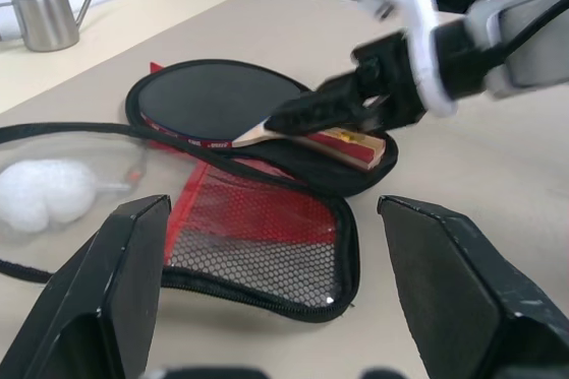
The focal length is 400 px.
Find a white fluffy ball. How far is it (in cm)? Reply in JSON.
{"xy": [34, 193], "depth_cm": 26.8}
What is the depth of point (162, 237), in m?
0.10
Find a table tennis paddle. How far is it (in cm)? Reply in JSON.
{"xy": [213, 104], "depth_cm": 40.6}
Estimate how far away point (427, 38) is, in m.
0.24
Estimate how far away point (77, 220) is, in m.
0.29
